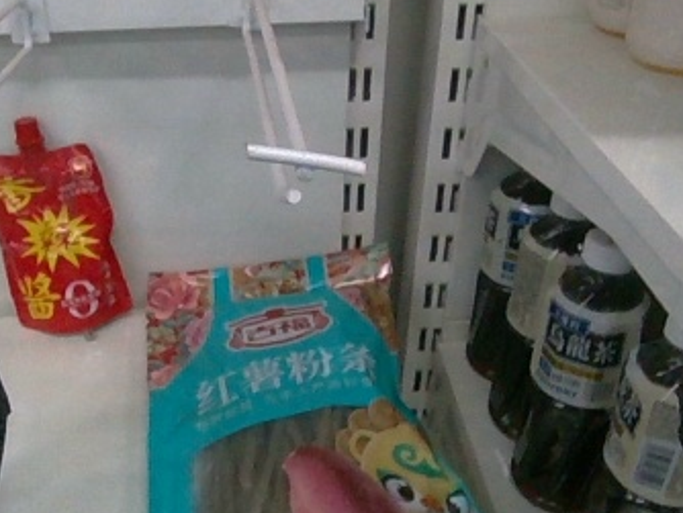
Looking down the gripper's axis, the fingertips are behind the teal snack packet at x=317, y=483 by 250 mm.
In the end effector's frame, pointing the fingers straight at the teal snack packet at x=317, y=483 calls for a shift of 23 mm right and 297 mm down.
